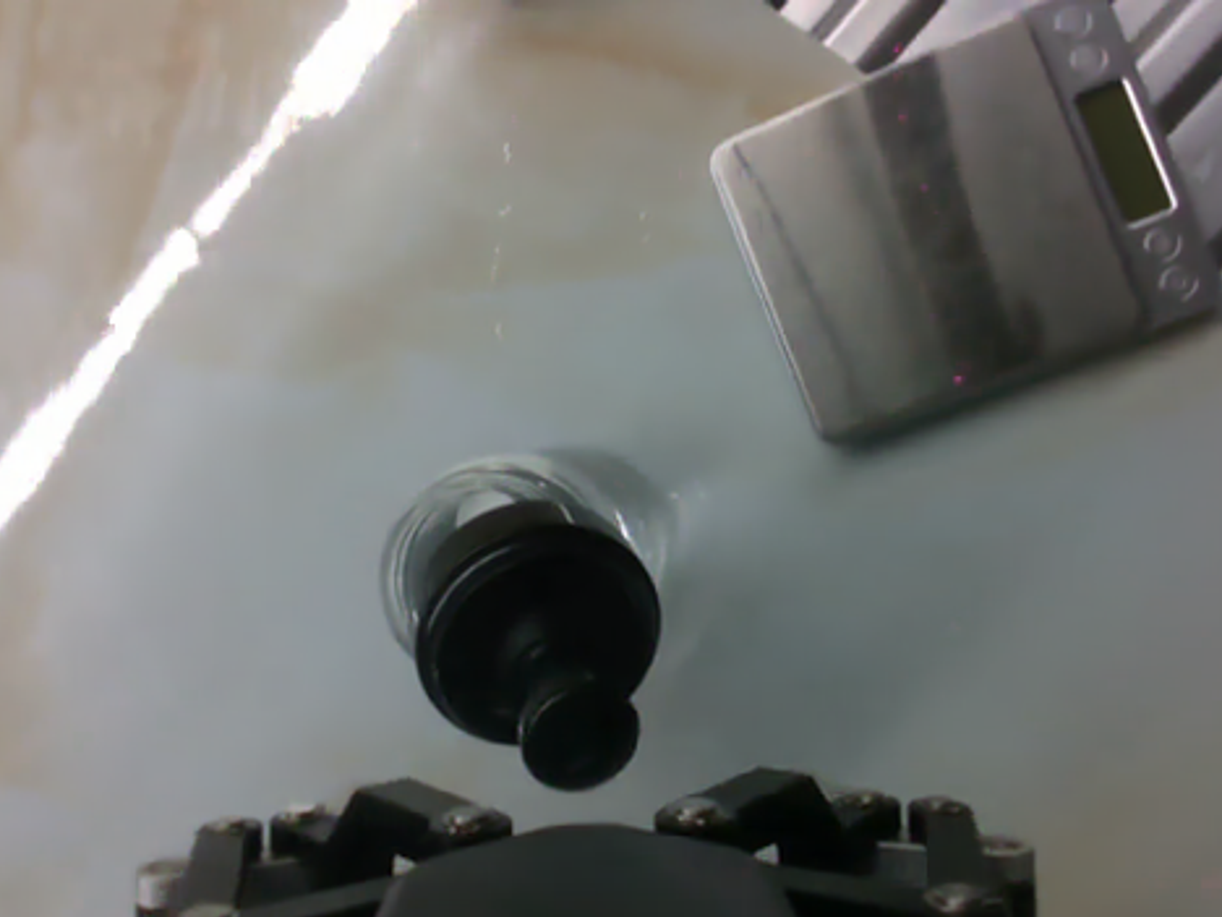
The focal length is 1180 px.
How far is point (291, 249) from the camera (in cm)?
43.4
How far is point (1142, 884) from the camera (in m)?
0.373
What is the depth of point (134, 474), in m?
0.455
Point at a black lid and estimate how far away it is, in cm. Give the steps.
Pixel: (539, 628)
Opposite edges: (514, 744), (562, 513)
Size in pixels = √((562 − 514)² + (744 − 513)²) = 236 px
True size ≈ 5.9 cm
Distance from the camera = focal length × true size / size in pixels = 1180 × 5.9 / 236 = 29.5 cm
